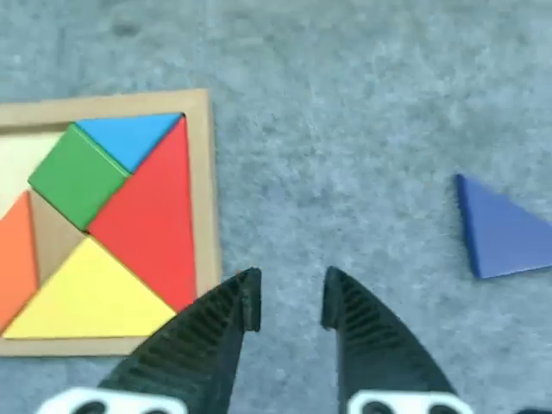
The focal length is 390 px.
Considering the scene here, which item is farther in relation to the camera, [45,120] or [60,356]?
[60,356]

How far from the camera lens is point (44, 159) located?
6.81 inches

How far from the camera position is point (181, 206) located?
171mm

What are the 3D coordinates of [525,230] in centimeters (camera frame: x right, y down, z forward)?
(9.8, 1.0, 16.0)

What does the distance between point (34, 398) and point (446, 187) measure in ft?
0.743

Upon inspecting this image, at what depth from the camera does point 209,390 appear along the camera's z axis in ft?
0.259

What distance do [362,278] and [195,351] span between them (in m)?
0.104

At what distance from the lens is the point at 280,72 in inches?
6.69

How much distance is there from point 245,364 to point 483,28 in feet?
0.595

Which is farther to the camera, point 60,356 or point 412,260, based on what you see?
point 60,356

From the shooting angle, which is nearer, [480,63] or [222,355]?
[222,355]

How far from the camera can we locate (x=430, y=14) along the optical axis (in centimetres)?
16.2

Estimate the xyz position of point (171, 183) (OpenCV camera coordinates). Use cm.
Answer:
(-5.0, -1.1, 17.0)

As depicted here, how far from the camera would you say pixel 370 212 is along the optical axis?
0.173 m

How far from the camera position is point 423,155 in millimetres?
168

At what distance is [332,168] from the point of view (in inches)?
6.77

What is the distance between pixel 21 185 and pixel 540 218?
0.230m

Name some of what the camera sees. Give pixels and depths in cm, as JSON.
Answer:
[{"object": "dark blue triangle", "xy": [500, 229], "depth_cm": 16.1}]
